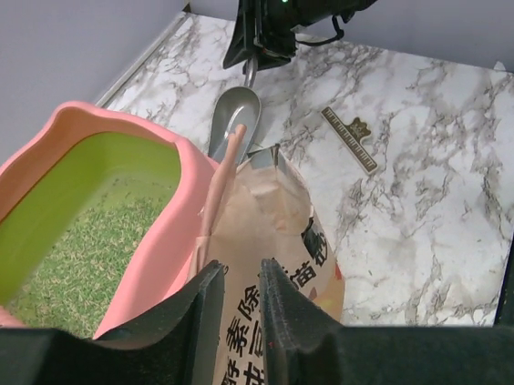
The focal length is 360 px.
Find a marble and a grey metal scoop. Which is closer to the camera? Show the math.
Marble: at (420, 231), depth ≈ 47.4 cm
Grey metal scoop: at (238, 106), depth ≈ 61.0 cm
Comparison: 47.4 < 61.0
Closer to the camera: marble
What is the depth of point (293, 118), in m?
0.60
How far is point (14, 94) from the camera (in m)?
0.56
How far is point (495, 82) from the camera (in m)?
0.58
